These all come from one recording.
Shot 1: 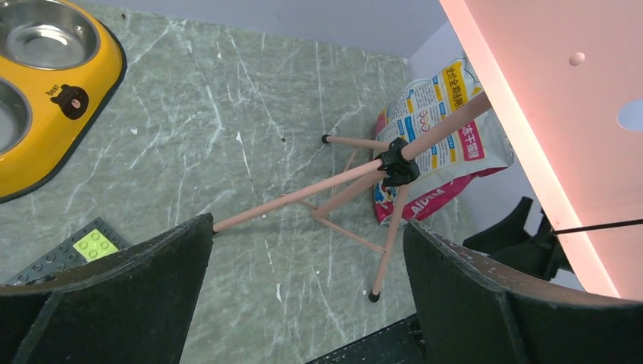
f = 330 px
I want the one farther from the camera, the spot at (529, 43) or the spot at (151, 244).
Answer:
That's the spot at (529, 43).
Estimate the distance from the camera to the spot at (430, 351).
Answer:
4.4 inches.
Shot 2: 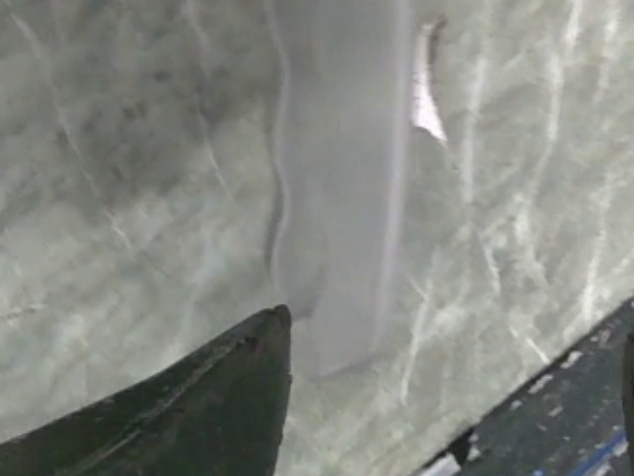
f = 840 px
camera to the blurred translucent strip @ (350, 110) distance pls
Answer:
The blurred translucent strip @ (350, 110) sits about 7.6 inches away.
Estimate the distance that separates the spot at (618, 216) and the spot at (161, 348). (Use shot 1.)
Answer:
Straight line: 11.1 inches.
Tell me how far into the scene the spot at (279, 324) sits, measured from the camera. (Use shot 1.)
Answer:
I'd say 21.0 inches.
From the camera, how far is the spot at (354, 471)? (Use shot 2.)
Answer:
Depth: 10.0 inches.
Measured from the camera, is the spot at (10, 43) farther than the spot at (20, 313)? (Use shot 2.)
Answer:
no
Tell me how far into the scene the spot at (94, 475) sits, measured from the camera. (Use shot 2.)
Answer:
It's roughly 3.3 inches from the lens.
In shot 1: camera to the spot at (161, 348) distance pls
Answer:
Roughly 4.0 inches from the viewpoint.
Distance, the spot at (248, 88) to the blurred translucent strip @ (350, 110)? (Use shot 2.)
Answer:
It's about 1.0 inches.
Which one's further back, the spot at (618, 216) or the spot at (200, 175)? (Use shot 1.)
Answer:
My answer is the spot at (200, 175).
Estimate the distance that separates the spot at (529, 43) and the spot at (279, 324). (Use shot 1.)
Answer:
Somewhere around 19.6 inches.
